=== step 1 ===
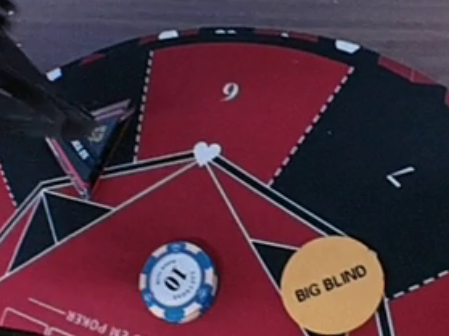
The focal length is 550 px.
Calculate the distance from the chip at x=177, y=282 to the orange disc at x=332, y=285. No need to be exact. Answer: roughly 8 cm
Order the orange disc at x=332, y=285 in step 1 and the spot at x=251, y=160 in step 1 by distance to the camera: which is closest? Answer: the orange disc at x=332, y=285 in step 1
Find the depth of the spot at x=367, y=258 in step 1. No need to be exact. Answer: roughly 25 cm
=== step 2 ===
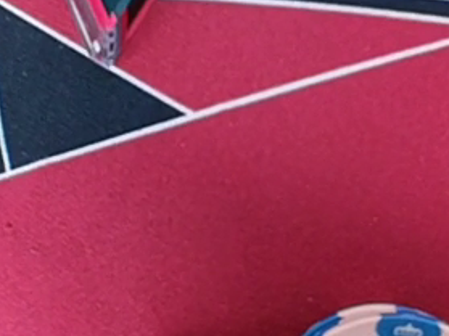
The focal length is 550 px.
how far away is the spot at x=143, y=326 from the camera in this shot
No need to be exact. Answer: roughly 11 cm
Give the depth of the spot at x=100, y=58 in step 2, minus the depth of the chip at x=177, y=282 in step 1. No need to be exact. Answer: -16 cm
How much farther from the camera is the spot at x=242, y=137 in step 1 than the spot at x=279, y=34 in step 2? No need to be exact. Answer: 21 cm
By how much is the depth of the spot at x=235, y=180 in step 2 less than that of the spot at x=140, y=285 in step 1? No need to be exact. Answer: 18 cm
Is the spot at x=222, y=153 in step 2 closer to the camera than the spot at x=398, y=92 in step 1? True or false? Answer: true
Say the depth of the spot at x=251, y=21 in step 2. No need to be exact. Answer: roughly 10 cm
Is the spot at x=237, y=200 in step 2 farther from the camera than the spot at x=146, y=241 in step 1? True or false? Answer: false
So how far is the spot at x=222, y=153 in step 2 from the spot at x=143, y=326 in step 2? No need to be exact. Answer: roughly 4 cm
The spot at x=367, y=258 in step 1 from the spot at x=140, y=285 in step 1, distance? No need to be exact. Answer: roughly 12 cm
